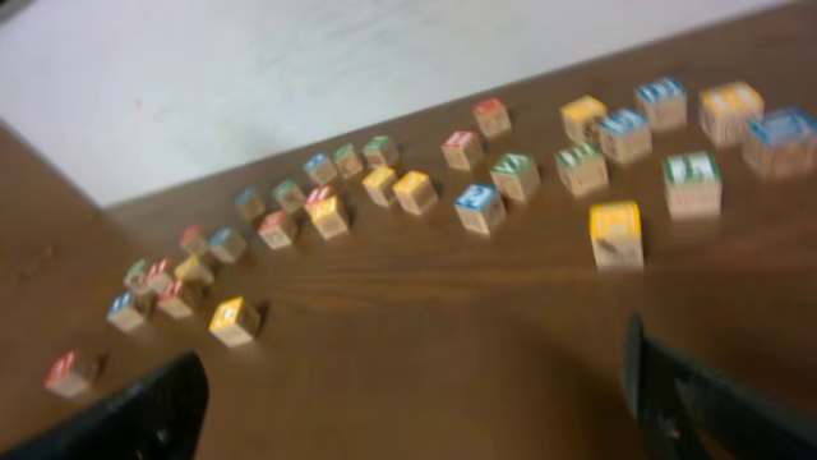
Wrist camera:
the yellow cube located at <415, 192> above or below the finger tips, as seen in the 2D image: Above.
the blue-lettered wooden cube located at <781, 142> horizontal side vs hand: Right.
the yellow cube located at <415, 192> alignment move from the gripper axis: 0.9 centimeters to the right / 6.8 centimeters down.
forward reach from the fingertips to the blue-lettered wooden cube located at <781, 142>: 20.3 centimeters.
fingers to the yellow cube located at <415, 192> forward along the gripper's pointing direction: 31.9 centimeters.
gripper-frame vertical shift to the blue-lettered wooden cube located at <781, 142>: 1.0 centimeters up.
